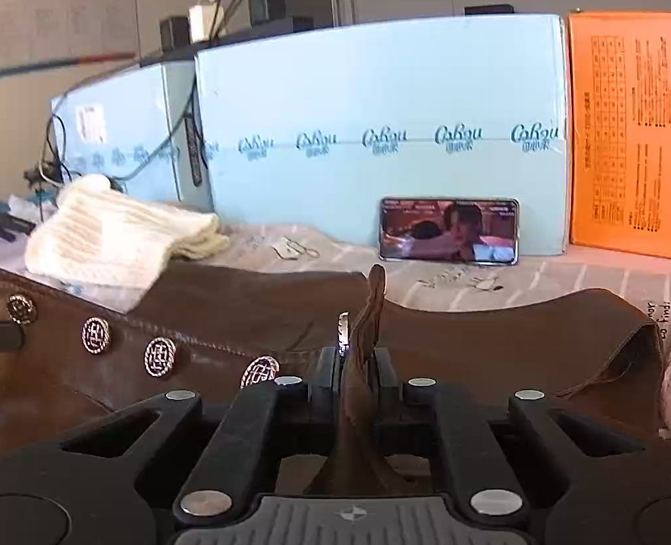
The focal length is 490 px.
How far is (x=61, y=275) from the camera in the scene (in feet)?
1.816

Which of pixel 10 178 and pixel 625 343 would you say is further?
pixel 10 178

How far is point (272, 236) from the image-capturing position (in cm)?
62.3

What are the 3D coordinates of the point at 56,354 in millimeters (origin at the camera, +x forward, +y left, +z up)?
(233, 150, -46)

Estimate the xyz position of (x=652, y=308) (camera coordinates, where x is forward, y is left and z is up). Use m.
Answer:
(0.335, -0.252, -0.032)

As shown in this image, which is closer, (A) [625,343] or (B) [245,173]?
(A) [625,343]

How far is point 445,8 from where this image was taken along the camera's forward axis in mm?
3693

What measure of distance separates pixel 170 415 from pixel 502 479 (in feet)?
0.184

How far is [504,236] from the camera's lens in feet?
1.728

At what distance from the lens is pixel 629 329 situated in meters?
0.266

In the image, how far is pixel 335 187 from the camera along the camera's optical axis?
0.604 metres

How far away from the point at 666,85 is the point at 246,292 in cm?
50.1

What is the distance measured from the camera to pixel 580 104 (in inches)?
19.85

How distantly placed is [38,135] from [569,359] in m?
2.548

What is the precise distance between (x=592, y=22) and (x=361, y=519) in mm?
586

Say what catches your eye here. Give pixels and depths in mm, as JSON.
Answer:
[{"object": "striped bedsheet", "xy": [565, 275], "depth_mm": 469}, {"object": "foam board", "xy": [380, 119], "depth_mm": 552}, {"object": "folded knit", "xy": [122, 238], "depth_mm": 580}, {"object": "orange sheet", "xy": [651, 133], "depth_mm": 459}, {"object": "garment", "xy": [208, 304], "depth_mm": 438}, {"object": "phone", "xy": [449, 230], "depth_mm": 550}]

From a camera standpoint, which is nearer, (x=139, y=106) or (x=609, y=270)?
(x=609, y=270)

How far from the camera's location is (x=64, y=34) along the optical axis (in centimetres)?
207.9
